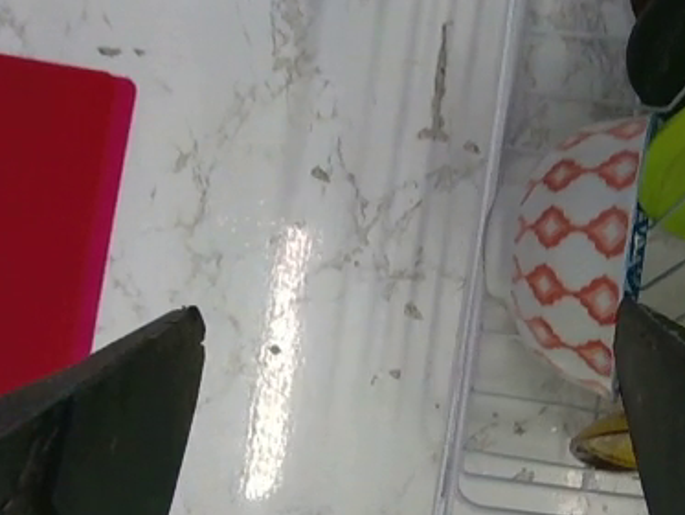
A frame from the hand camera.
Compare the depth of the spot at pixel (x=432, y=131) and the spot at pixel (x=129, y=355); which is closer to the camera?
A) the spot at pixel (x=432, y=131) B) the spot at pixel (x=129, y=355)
B
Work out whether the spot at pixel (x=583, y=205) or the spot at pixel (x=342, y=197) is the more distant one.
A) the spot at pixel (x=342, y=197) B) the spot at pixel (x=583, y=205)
A
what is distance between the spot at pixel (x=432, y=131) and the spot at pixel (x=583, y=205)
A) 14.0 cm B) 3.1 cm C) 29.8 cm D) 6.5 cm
A
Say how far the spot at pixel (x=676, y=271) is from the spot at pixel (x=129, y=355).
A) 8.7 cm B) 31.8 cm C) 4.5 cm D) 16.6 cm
B
